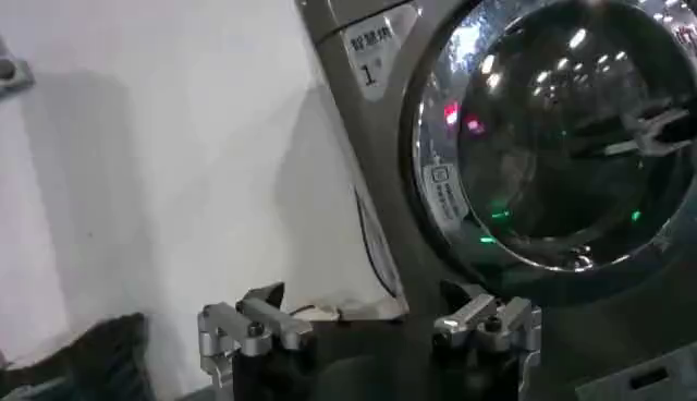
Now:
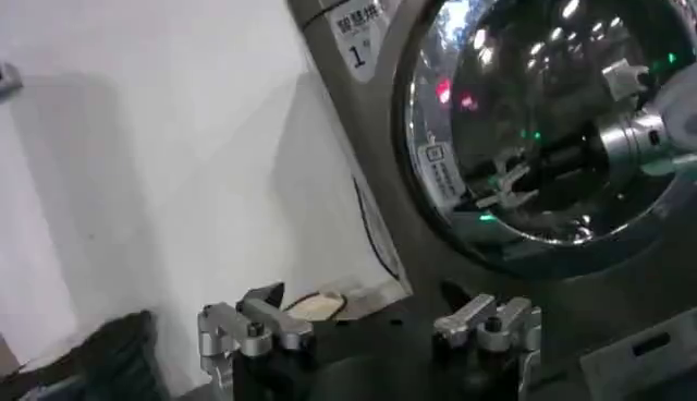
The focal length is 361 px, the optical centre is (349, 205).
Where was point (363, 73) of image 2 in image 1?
[373, 91]
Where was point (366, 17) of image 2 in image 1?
[379, 38]
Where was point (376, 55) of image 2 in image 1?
[387, 74]
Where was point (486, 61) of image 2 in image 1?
[494, 87]
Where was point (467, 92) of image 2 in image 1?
[474, 115]
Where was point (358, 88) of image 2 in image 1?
[368, 106]
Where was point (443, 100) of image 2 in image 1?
[450, 122]
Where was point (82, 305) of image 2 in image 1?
[74, 304]
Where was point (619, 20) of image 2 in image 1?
[623, 53]
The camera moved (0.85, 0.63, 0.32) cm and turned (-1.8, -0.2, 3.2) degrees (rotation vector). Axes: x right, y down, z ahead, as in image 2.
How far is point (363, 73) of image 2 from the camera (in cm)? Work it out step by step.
Match in image 1: (373, 91)
Lens distortion: small
With the camera's turn undone = (373, 91) rotated by (1.8, 0.2, -3.2) degrees = (368, 77)
Disparity in x = 368 − 363 = 5 px, too small to triangulate
Estimated depth ≈ 60.6 cm
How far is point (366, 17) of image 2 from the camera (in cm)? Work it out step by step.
Match in image 1: (379, 38)
Lens distortion: small
With the camera's turn undone = (379, 38) rotated by (1.8, 0.2, -3.2) degrees = (371, 23)
Disparity in y = 23 − 17 = 6 px, too small to triangulate
Estimated depth ≈ 58.8 cm
